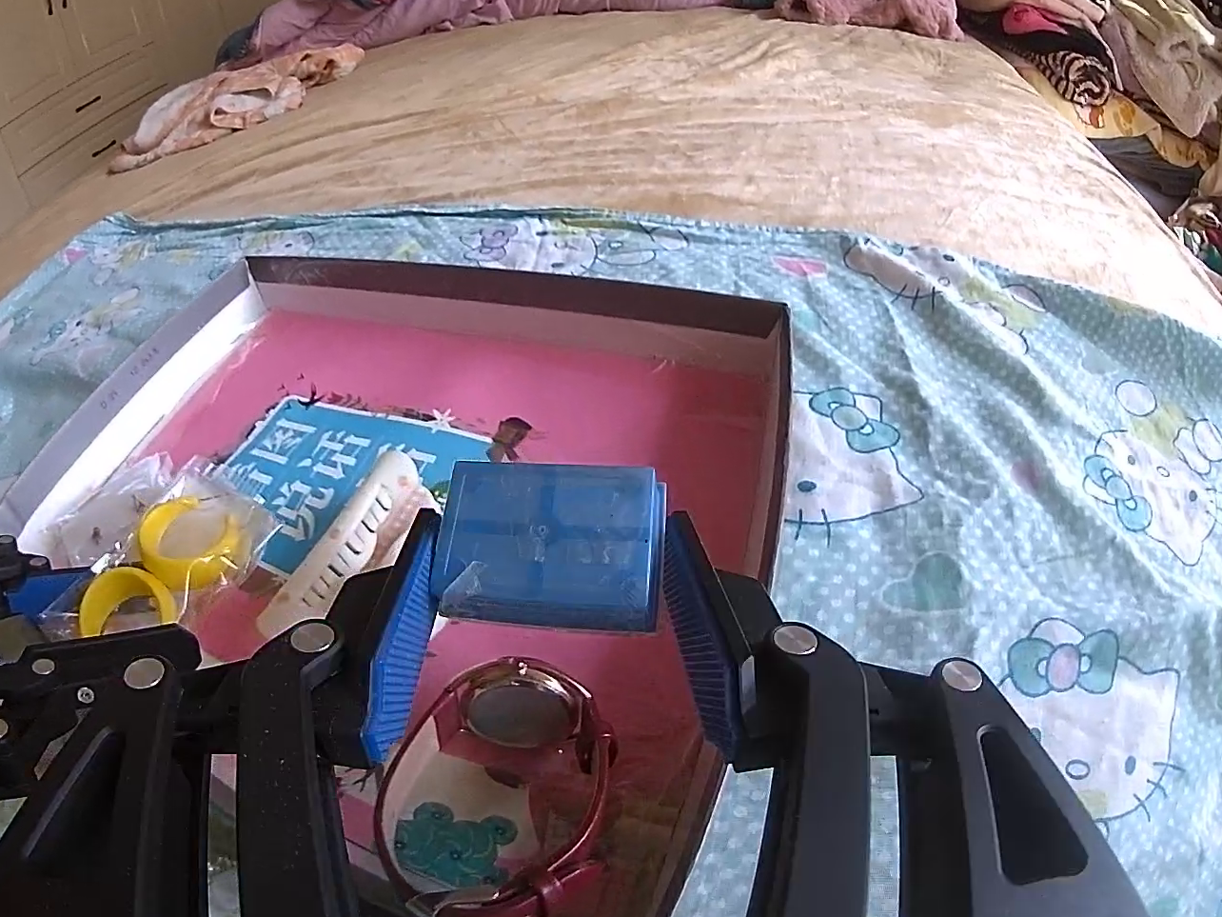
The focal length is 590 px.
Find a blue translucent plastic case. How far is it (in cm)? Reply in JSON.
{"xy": [547, 551], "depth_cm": 10.3}
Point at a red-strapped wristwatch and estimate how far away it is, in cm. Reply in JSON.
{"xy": [505, 766], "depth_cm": 13.6}
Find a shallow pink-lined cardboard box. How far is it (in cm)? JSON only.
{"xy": [777, 443], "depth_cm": 17.4}
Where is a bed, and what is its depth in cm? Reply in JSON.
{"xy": [653, 108], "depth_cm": 53.7}
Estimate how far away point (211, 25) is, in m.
1.920
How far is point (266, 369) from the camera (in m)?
0.284
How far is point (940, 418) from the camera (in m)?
0.205
